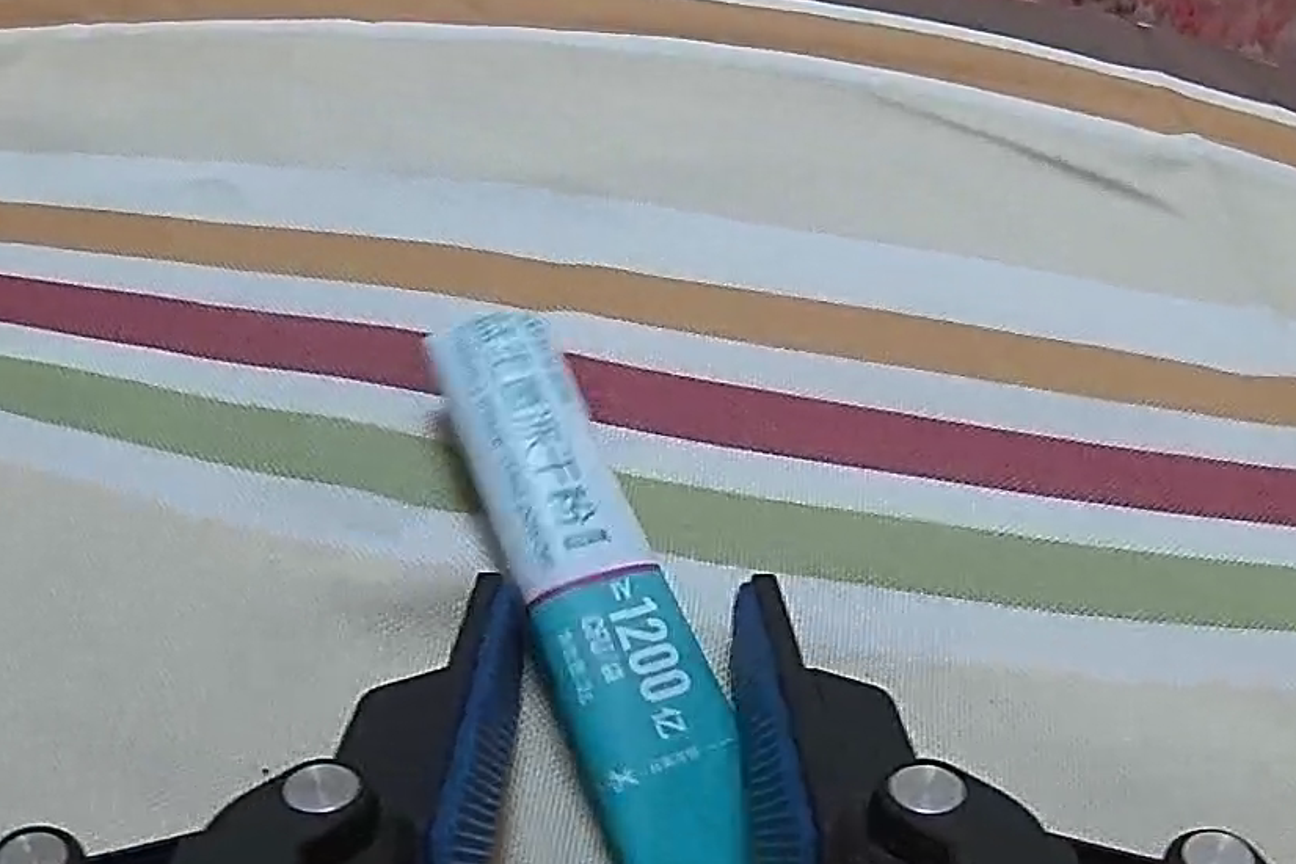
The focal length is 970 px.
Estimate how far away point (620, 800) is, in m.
0.105
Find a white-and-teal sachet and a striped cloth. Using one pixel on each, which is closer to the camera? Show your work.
White-and-teal sachet: at (603, 615), depth ≈ 11.6 cm
Striped cloth: at (940, 333), depth ≈ 15.9 cm
Compare the depths: 11.6 < 15.9
Answer: white-and-teal sachet
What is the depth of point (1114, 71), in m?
0.215
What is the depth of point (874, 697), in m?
0.094
